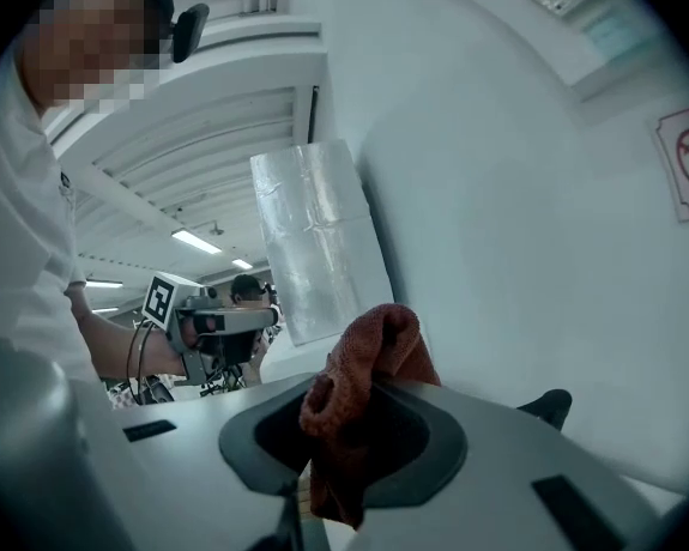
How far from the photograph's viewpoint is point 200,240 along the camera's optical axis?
2173mm

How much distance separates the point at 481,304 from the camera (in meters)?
0.34

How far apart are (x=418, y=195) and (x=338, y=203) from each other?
0.26 m

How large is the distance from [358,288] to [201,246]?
115.43 inches

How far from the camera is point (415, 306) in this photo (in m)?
0.58

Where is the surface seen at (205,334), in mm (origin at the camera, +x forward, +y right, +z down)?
(192, -178, 74)

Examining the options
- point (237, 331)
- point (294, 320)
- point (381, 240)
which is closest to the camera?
point (237, 331)

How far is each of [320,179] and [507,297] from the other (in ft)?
2.03

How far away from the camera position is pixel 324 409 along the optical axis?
71 millimetres

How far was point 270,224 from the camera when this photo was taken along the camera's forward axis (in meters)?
0.55

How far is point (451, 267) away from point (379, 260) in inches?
9.38

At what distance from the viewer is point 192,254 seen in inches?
129.65

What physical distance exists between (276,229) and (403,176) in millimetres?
417

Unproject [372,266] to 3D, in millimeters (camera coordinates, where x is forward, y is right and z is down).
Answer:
(588, 90, -30)

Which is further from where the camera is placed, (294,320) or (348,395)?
(294,320)

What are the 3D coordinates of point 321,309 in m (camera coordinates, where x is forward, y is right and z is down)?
(0.550, -0.070, 0.105)

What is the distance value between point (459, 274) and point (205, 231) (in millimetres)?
2963

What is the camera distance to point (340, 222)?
58.2 centimetres

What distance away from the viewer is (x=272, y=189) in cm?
55.6

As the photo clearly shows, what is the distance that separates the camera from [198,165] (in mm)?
1356

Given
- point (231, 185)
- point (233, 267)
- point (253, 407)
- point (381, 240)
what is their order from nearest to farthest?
point (253, 407) → point (381, 240) → point (231, 185) → point (233, 267)

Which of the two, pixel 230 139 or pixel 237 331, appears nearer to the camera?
pixel 237 331
